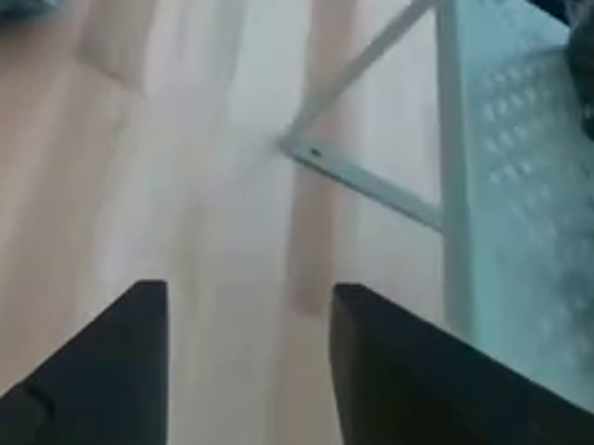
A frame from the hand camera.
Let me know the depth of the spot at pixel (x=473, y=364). Maybe 84 mm.
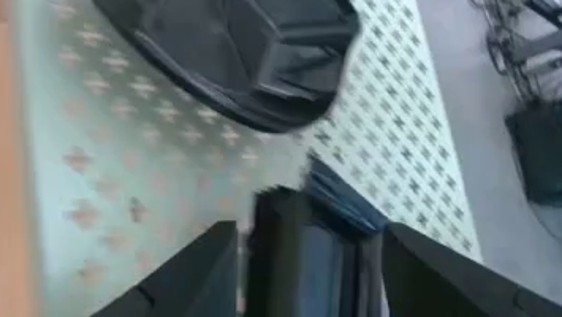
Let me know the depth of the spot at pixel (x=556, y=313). Maybe 68 mm.
